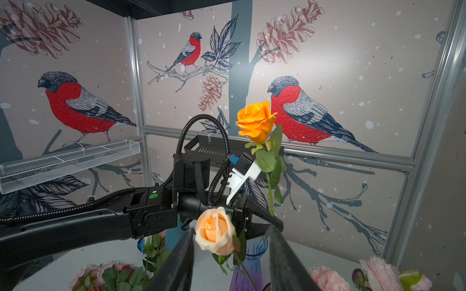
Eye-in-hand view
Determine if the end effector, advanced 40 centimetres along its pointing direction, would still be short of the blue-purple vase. No
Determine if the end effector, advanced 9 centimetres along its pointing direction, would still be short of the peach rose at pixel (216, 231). No
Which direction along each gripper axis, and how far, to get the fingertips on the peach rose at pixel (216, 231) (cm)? 1.5 centimetres to the left, then 6.2 centimetres down, then 4.8 centimetres forward
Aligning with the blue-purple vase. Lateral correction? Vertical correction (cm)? 7.9 centimetres to the right, then 37.4 centimetres down
